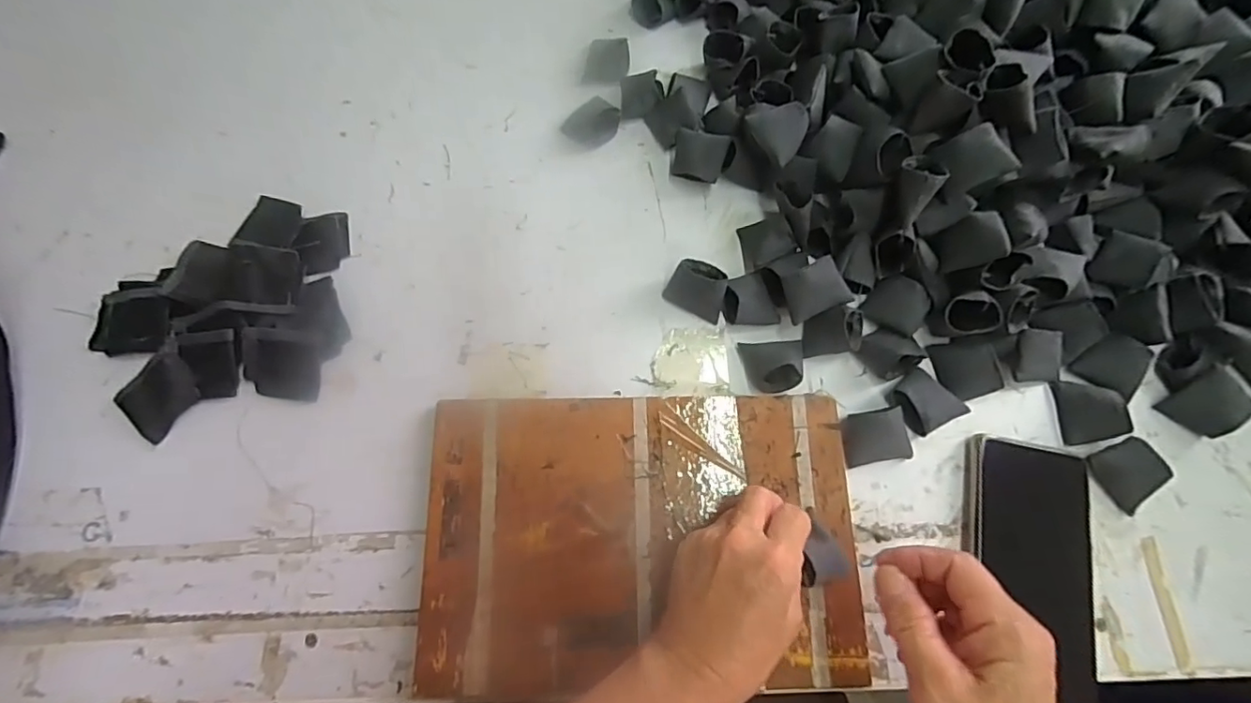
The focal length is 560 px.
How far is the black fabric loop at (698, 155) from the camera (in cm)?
43.3
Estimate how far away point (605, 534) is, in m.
0.35
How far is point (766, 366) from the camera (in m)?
0.38
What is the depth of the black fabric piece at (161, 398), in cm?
38.3
